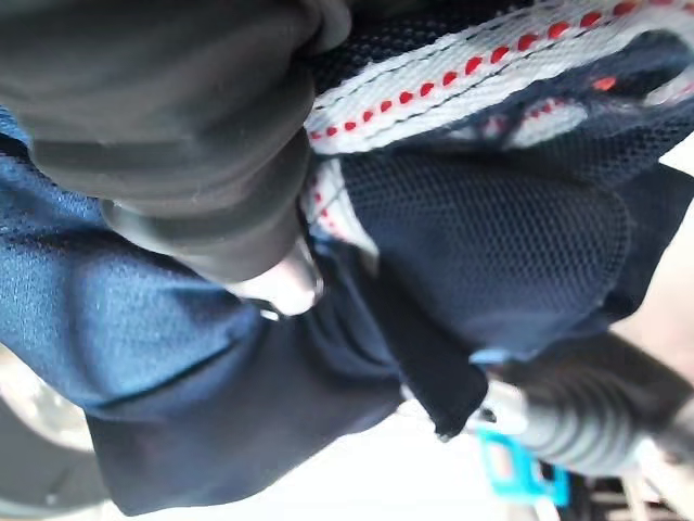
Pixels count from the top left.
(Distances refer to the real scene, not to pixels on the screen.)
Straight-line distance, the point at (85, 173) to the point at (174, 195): 0.017 m.
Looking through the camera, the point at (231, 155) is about 0.071 m away.
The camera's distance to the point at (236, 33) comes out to 0.056 m.
